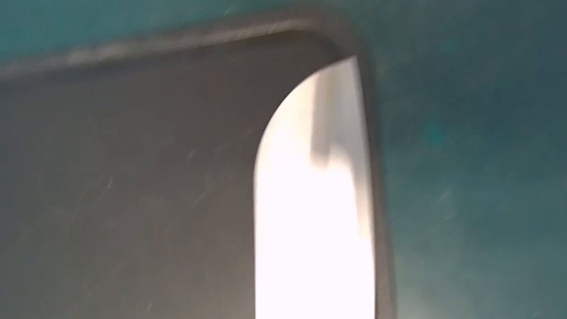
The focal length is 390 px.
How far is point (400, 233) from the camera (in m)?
0.218
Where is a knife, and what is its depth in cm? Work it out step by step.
Position in the image: (311, 218)
Edges: (256, 301), (375, 303)
Size in the image = sqrt((375 - 256)**2 + (303 - 301)**2) = 119 px
Actual size ~ 7.0 cm
Distance from the camera = focal length * actual size / size in the image = 390 * 7.0 / 119 = 22.9 cm
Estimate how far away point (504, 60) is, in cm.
21.3
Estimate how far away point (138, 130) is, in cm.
24.2
